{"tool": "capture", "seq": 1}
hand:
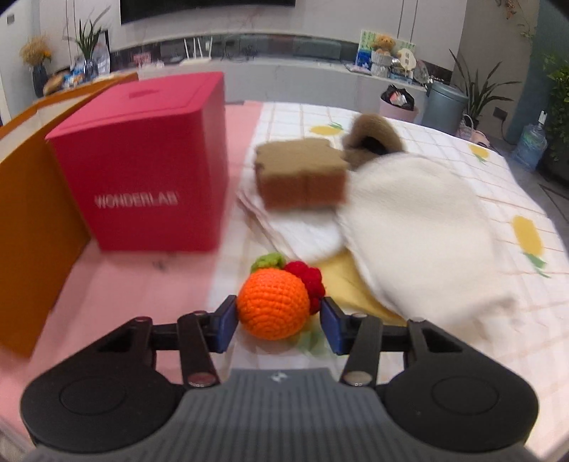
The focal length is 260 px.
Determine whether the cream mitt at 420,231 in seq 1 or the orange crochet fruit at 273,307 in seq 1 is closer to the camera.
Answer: orange crochet fruit
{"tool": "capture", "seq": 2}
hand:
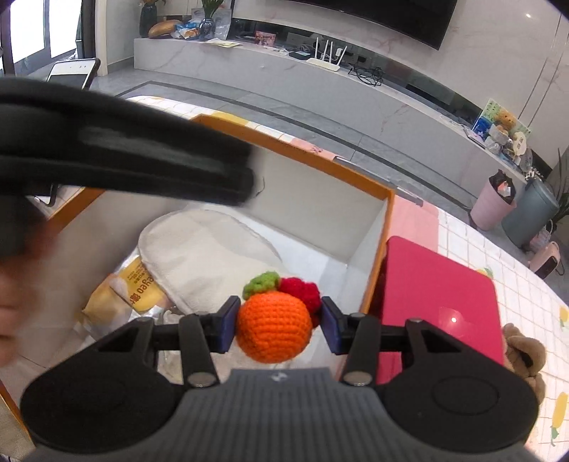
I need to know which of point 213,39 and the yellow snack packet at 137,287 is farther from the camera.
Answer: point 213,39
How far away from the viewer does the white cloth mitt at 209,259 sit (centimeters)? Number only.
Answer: 23.2
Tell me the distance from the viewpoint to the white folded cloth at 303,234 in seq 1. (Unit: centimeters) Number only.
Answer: 19.2
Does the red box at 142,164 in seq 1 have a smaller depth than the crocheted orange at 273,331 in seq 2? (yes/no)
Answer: No.
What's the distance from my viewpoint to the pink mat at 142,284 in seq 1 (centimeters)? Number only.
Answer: 17.5
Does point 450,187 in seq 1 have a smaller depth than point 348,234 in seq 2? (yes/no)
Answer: Yes.
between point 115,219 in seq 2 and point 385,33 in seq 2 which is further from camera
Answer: point 385,33 in seq 2
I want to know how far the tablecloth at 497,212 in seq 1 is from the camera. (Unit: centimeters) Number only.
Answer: 27.1
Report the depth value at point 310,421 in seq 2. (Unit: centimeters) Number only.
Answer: 4.4
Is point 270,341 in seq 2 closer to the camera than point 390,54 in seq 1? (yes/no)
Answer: Yes.
